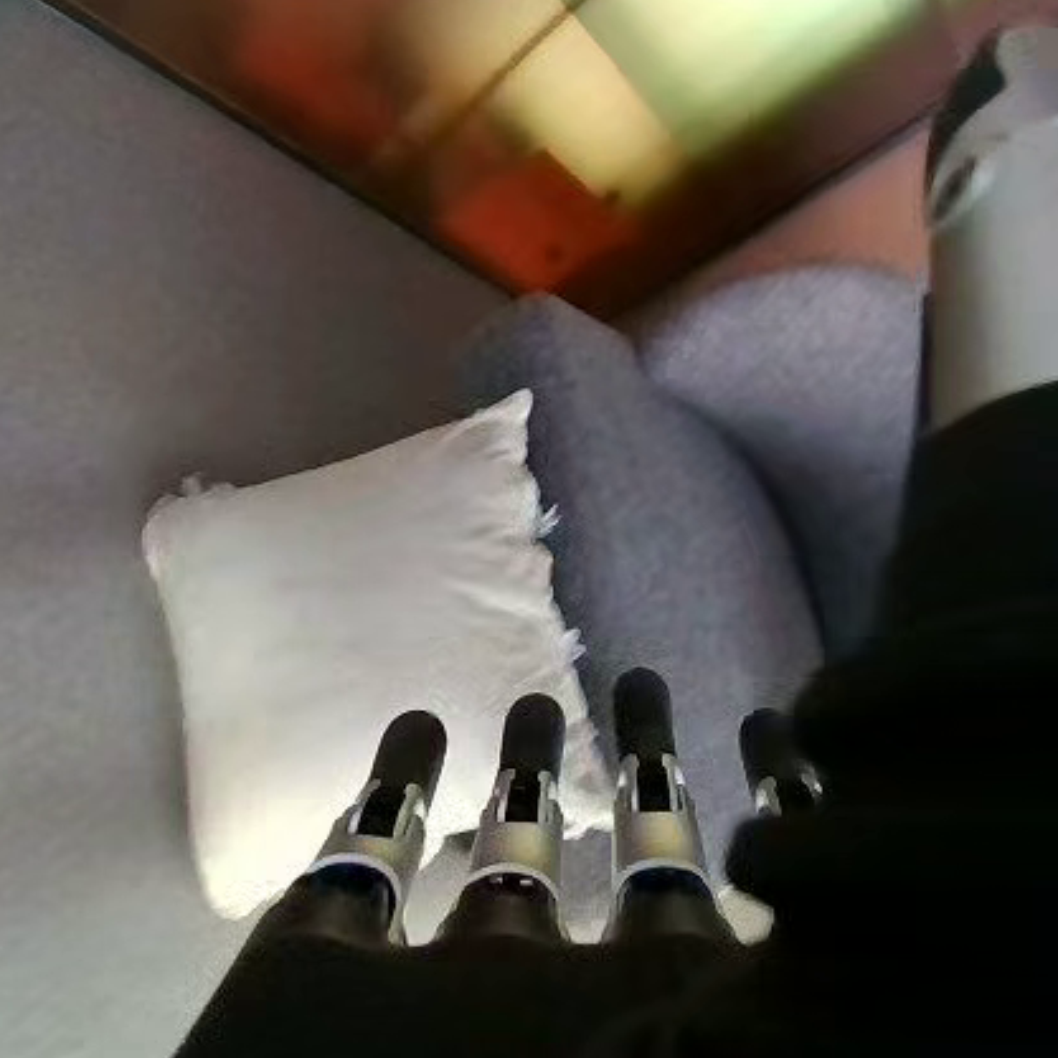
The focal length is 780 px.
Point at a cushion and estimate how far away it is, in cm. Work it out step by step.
Position in the image: (369, 589)
Edge pixels: (180, 693), (558, 618)
Size in pixels = √((558 - 180)² + (693 - 618)²) = 385 px
Actual size ≈ 33.6 cm
Distance = focal length × actual size / size in pixels = 780 × 33.6 / 385 = 68.1 cm
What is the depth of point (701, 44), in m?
1.185
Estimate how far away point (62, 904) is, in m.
0.613
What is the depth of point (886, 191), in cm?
140.8
